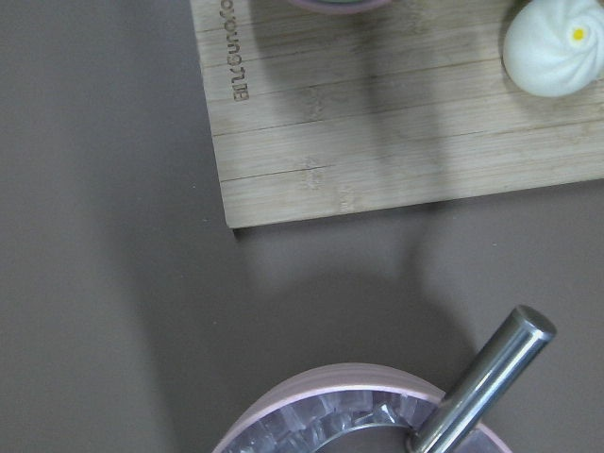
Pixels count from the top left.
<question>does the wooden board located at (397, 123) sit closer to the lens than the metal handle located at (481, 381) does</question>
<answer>No</answer>
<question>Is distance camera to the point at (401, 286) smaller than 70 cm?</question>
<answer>Yes</answer>
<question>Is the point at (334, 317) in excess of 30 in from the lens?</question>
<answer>No</answer>
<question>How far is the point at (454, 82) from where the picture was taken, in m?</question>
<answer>~0.284 m</answer>
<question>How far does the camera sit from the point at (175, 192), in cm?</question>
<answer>~31.8 cm</answer>
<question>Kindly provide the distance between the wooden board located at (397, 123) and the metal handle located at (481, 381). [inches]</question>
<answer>~6.5 in</answer>
